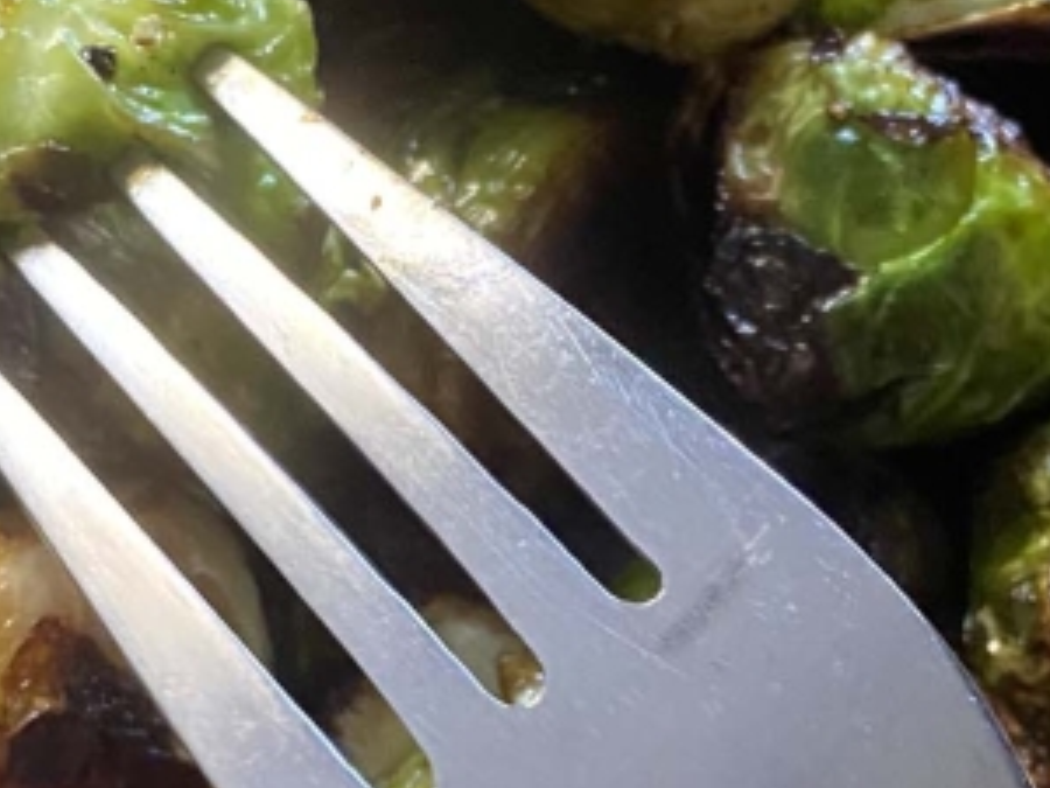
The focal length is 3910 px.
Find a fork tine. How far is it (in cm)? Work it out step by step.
Location: (274, 513)
Endpoints: (29, 243), (488, 751)
Apparent size = sqrt((488 - 29)^2 + (751 - 243)^2) = 685 px
Physical size: about 3.3 cm
Depth = focal length * physical size / apparent size = 3910 * 3.3 / 685 = 18.8 cm
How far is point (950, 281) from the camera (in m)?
0.200
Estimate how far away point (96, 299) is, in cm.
19.4
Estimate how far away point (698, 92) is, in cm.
21.0
